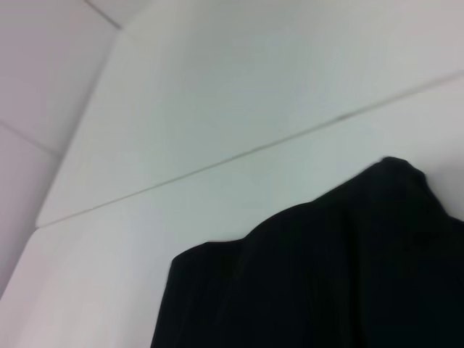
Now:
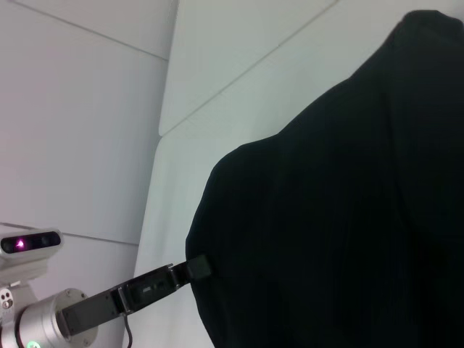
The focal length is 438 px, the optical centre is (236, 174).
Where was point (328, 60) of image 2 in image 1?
[194, 210]
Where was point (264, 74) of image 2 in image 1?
[146, 202]
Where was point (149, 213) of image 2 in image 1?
[4, 301]
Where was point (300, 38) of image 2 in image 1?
[179, 184]
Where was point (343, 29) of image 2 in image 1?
[209, 190]
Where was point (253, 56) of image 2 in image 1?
[141, 184]
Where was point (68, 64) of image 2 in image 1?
out of view
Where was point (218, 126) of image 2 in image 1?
[96, 234]
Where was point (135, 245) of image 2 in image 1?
out of view
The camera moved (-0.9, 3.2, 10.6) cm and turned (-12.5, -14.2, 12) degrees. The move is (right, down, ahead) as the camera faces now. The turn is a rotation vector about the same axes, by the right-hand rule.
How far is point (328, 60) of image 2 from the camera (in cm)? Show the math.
Same point in image 1: (194, 210)
Lens distortion: small
Without the rotation = (194, 210) rotated by (12.5, 14.2, -12) degrees = (301, 111)
Disparity in y = 111 - 60 = 51 px
Pixels from centre = 111 - 174 = -63 px
Depth = (focal length * move down - pixels from centre * move ahead) / disparity = (438 * 3.2 - (-63) * 10.6) / 51 = (1401.6 - (-667.8)) / 51 = 2069.4 / 51 = 40.6 cm
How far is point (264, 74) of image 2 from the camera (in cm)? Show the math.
Same point in image 1: (146, 202)
Lens distortion: small
Without the rotation = (146, 202) rotated by (12.5, 14.2, -12) degrees = (253, 113)
Disparity in y = 113 - 74 = 39 px
Pixels from centre = 113 - 174 = -61 px
Depth = (focal length * move down - pixels from centre * move ahead) / disparity = (438 * 3.2 - (-61) * 10.6) / 39 = (1401.6 - (-646.6)) / 39 = 2048.2 / 39 = 52.5 cm
